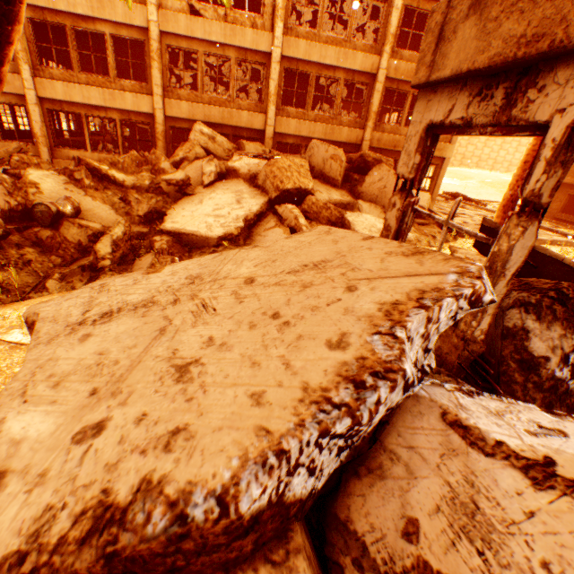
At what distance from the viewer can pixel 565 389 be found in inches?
94.5

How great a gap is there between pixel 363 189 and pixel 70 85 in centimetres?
1297

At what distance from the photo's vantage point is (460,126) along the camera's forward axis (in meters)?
2.59

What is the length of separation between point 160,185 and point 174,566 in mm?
9590

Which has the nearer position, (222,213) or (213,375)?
(213,375)

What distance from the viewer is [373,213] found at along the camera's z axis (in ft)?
33.9

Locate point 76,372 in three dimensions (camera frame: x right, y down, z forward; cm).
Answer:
(-117, 48, 159)

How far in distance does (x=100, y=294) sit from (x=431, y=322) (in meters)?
2.47

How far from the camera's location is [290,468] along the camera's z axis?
1062 mm

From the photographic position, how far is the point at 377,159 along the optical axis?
471 inches

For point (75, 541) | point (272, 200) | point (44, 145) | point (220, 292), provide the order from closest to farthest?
point (75, 541), point (220, 292), point (272, 200), point (44, 145)

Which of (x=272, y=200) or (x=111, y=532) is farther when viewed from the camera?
(x=272, y=200)

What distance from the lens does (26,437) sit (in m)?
1.28

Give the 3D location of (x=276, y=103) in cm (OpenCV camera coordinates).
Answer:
(-49, -867, 1357)

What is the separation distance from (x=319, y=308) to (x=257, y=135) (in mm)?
14597

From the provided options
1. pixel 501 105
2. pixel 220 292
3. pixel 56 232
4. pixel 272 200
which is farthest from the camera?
pixel 272 200

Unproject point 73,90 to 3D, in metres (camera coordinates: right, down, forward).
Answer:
(-9.00, -8.32, 12.13)

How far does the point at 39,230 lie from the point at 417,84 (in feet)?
25.5

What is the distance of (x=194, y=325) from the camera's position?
178 centimetres

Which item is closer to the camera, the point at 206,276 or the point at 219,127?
the point at 206,276

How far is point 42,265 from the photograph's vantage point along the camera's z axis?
6074 millimetres

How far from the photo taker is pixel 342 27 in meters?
17.3

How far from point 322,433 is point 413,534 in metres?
0.81
